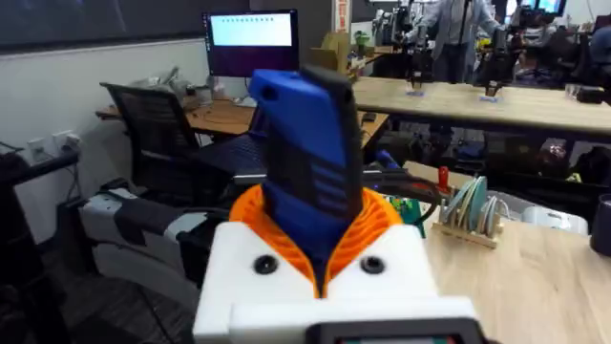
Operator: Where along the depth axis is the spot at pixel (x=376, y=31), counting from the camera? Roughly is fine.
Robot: About 185 inches.
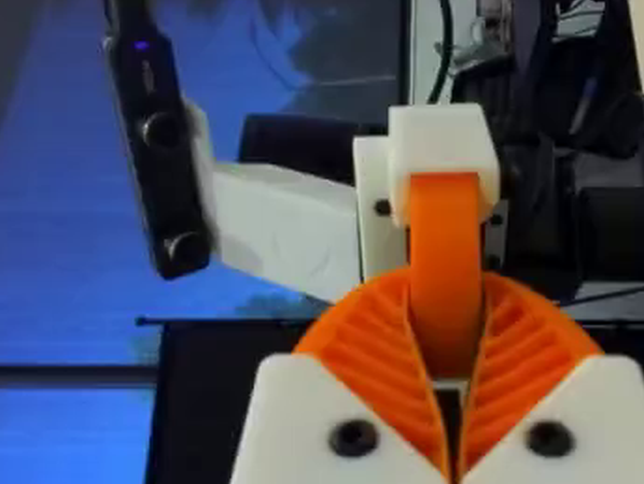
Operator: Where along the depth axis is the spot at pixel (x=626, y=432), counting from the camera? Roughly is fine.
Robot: About 5 inches.
